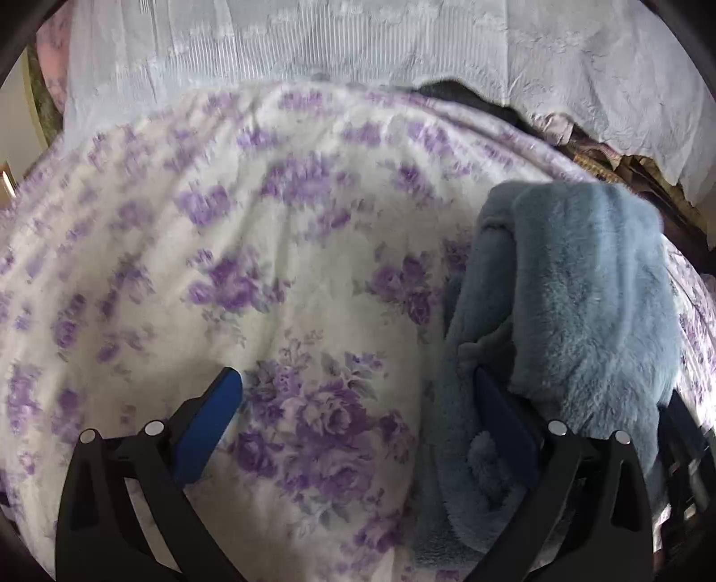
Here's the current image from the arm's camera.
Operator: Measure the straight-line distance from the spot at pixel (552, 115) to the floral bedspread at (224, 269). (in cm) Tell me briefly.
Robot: From the spot at pixel (552, 115) to the floral bedspread at (224, 269) it is 55.7 cm.
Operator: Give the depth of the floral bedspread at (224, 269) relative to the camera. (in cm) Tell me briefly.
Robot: The range from the camera to the floral bedspread at (224, 269) is 14.3 cm.
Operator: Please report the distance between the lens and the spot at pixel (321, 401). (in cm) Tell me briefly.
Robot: In this image, the depth of the spot at pixel (321, 401) is roughly 10.8 cm.
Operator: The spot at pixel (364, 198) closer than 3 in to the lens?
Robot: No
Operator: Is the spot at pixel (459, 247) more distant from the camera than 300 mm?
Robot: No
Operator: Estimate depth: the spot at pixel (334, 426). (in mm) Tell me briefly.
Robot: From where the picture was taken, the spot at pixel (334, 426) is about 102 mm away.
